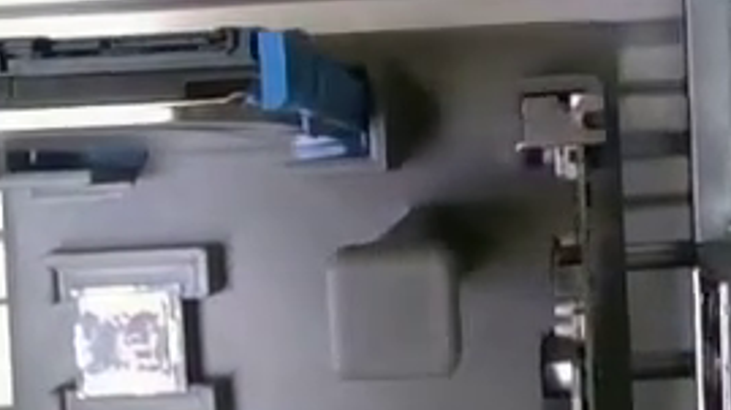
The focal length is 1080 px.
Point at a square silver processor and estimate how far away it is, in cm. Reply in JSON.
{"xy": [131, 346], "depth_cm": 36.0}
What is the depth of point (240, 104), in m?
0.23
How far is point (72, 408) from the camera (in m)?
0.36
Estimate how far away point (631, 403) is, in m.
0.38
